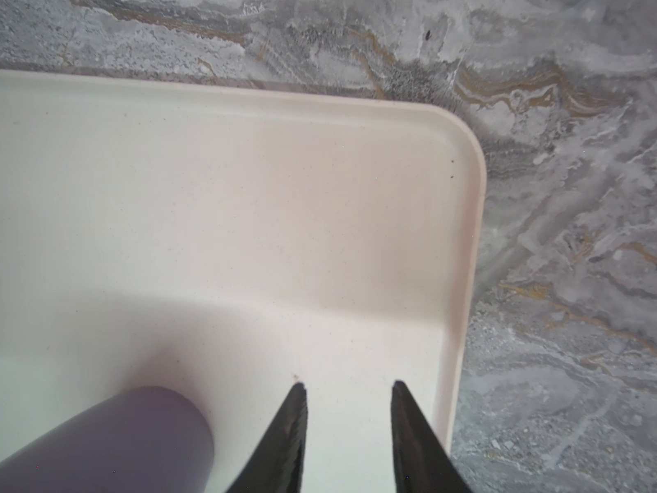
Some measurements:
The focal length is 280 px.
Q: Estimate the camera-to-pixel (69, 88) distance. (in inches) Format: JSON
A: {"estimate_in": 6.5}
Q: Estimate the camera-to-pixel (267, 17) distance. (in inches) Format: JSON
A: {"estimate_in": 5.9}
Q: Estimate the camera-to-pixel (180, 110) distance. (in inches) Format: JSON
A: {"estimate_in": 6.3}
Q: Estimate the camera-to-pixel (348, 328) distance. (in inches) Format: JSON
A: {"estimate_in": 6.2}
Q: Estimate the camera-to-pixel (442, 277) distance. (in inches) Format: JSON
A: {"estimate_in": 5.8}
